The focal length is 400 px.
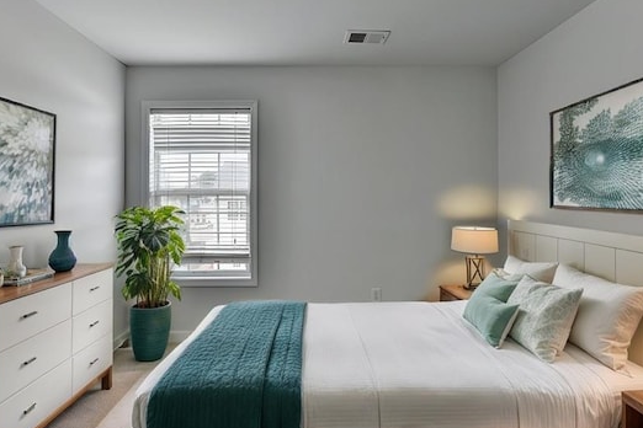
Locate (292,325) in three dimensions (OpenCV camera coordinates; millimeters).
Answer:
(-175, 673, 2464)

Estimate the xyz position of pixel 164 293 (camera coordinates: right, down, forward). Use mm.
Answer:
(-1379, 692, 3556)

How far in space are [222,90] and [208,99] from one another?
0.16 meters

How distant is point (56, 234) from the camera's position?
283 centimetres

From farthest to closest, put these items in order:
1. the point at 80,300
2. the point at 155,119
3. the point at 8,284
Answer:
1. the point at 155,119
2. the point at 80,300
3. the point at 8,284

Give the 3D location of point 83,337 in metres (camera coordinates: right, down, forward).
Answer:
(-1.57, 0.81, 2.68)

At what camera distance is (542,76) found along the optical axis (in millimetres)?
3125

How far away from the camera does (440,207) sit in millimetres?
3950

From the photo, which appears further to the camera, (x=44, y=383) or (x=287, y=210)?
(x=287, y=210)

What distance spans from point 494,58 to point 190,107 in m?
2.92

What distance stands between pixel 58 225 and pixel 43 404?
1.21 m

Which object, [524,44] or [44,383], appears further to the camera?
[524,44]

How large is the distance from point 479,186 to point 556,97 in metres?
1.18

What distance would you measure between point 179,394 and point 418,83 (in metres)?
3.36

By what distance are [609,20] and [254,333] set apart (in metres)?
2.85

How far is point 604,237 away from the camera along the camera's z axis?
7.80ft

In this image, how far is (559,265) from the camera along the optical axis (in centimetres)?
262

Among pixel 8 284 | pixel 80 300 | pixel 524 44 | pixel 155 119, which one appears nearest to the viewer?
pixel 8 284

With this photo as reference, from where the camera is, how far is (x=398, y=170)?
393 cm

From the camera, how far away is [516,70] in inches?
139

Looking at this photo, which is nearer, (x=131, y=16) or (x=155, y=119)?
(x=131, y=16)

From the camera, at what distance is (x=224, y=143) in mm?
3909

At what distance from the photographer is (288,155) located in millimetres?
3901
